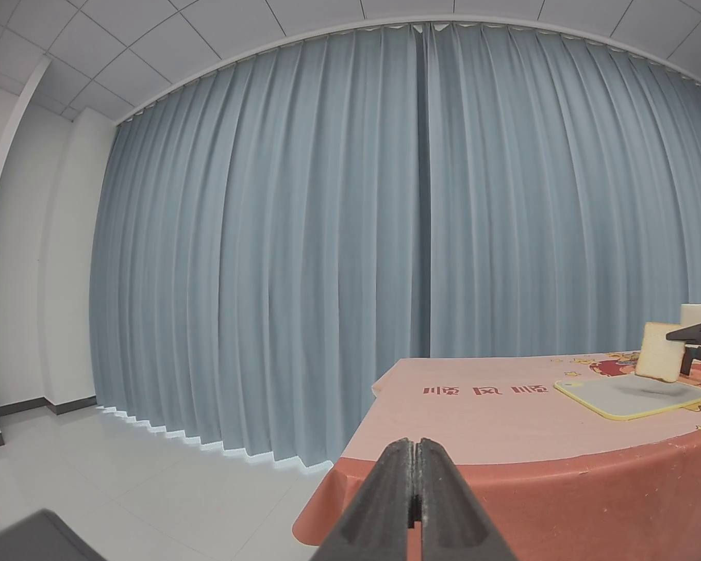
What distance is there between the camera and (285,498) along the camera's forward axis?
1.063m

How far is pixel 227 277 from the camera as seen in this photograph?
156.3cm

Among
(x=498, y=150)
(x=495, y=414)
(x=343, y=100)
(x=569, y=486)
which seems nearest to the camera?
(x=569, y=486)

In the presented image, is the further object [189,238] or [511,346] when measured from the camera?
[189,238]

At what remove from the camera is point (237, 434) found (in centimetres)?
148.9

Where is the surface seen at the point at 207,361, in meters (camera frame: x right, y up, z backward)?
(-0.897, -0.474, -1.565)

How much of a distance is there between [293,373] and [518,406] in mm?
1252

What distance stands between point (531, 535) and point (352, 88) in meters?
1.934

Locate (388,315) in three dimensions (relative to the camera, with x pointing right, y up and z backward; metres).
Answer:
(0.180, -0.169, -1.268)

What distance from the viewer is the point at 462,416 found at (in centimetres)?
32.3

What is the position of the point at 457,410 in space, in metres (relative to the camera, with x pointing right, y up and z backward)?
(0.152, -0.191, -0.347)

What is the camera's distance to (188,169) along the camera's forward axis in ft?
5.790

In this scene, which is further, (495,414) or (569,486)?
(495,414)

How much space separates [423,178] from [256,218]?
0.951 meters

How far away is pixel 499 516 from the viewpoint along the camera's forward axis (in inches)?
6.32

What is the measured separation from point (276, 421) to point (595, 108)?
267.2 centimetres

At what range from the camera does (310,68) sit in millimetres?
1611

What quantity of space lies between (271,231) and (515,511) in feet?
5.022

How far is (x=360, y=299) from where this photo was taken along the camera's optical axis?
133.6 cm

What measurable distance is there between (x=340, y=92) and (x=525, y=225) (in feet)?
4.355

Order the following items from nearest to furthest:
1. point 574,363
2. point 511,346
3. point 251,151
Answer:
point 574,363, point 511,346, point 251,151

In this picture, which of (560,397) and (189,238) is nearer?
(560,397)

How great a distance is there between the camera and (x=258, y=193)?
5.139 feet
